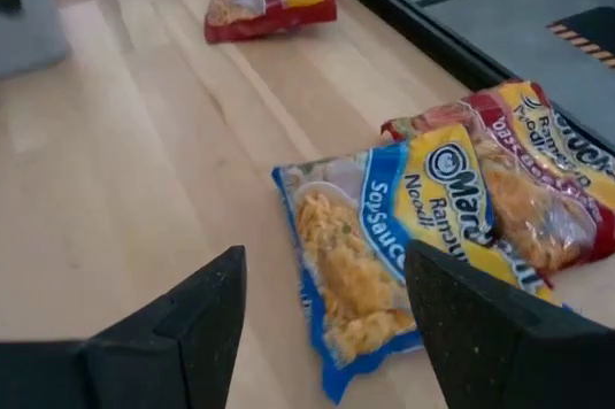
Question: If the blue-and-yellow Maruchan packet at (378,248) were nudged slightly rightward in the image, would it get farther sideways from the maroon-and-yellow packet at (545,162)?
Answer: no

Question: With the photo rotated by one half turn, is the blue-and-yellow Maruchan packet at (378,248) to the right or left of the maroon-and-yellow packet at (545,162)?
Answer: right

